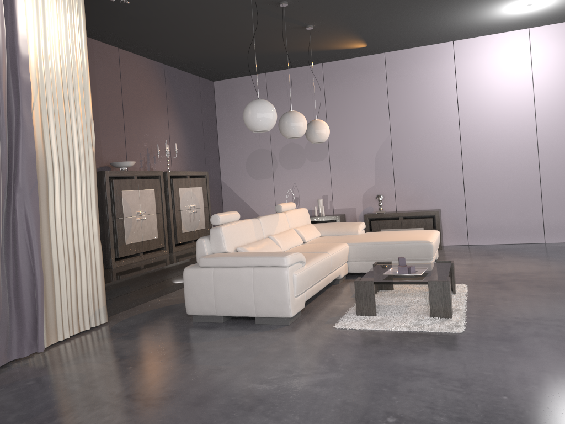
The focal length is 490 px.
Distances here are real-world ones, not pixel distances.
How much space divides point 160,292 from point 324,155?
3.78m

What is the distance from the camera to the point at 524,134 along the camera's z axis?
22.5 ft

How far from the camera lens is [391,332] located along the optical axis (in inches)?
131

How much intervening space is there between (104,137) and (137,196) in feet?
2.82

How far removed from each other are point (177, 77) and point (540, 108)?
5.29 meters

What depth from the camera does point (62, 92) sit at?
12.7ft

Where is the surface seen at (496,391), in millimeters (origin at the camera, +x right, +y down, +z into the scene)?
(1016, 968, 2322)

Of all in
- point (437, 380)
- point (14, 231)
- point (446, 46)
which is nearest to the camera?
point (437, 380)

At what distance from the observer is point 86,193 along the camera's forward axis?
4035 mm

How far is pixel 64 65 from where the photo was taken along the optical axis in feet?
12.9

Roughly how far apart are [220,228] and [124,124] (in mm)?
2873

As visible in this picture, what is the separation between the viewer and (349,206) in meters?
7.79

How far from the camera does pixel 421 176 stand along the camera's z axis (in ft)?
24.2

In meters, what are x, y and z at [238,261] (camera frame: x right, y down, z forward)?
(-0.35, 0.58, 3.81)

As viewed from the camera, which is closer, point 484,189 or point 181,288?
point 181,288

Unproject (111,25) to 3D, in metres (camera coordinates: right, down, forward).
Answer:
(-1.92, -1.82, 5.48)

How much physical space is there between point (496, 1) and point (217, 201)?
5151 millimetres

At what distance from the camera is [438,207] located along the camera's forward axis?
730cm

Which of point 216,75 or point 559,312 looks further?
point 216,75

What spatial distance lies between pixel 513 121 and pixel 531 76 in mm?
657

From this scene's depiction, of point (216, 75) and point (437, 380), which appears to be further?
point (216, 75)

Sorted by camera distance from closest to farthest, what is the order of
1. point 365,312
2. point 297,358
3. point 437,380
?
point 437,380
point 297,358
point 365,312

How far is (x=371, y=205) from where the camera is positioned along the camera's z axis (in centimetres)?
766
